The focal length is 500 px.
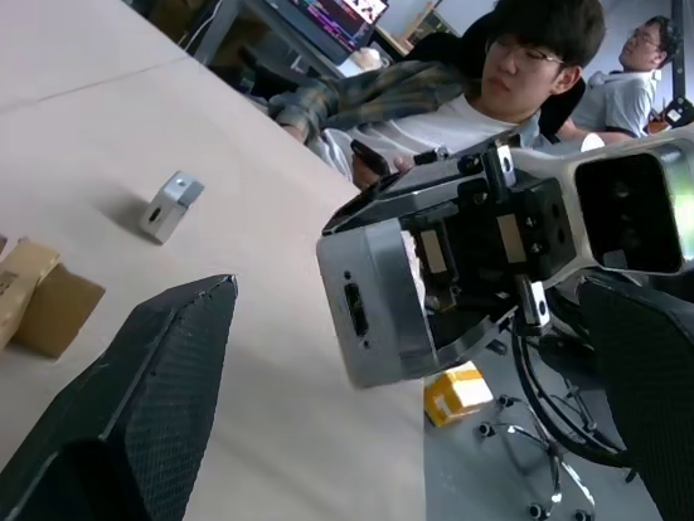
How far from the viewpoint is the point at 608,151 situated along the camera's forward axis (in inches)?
6.12

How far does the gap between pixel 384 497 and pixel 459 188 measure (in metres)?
0.227

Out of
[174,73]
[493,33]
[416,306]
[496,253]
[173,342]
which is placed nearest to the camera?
[173,342]

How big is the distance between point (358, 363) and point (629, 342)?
0.228 ft

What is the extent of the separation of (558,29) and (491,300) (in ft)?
2.955

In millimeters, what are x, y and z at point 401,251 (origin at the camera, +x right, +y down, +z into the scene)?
(14, -2, 131)

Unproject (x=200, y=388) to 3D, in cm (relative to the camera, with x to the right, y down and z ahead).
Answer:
(-2.4, 2.1, 8.4)

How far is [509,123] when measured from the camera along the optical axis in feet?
3.345

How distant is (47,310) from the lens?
0.225 m

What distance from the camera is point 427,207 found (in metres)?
0.178

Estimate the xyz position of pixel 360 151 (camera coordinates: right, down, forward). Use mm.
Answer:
(27, -215, 985)

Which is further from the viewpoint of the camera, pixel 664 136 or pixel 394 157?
pixel 394 157

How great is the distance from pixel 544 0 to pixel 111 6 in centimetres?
72.9

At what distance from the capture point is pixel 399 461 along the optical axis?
1.157 ft

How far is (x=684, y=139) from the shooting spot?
0.142 m

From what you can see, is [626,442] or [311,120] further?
[311,120]

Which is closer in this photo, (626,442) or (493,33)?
(626,442)

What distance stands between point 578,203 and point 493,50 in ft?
2.945

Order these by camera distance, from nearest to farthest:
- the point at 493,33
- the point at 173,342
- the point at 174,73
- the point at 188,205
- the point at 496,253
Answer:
1. the point at 173,342
2. the point at 496,253
3. the point at 188,205
4. the point at 174,73
5. the point at 493,33

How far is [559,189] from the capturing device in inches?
6.38

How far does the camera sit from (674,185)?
0.461ft

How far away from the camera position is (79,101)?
405mm

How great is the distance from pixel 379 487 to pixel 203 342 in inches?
10.84
